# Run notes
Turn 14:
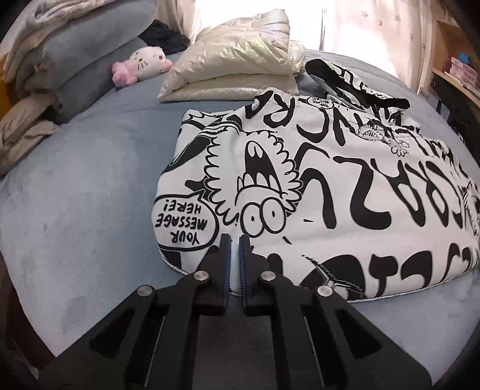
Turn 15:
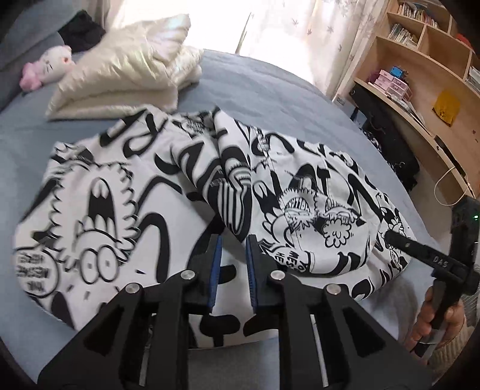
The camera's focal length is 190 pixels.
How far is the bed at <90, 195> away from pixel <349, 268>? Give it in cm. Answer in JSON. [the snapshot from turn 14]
{"value_cm": 33.7}
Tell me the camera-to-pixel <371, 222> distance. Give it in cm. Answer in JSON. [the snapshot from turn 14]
{"value_cm": 15.5}
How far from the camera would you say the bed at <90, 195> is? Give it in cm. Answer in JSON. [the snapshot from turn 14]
{"value_cm": 21.4}
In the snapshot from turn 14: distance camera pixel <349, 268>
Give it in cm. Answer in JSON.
{"value_cm": 13.1}
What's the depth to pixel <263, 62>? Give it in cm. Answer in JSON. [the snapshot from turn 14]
{"value_cm": 29.0}
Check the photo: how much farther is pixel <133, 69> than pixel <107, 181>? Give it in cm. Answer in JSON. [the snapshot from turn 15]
{"value_cm": 3.7}
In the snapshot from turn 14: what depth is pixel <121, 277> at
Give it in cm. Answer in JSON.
{"value_cm": 14.2}
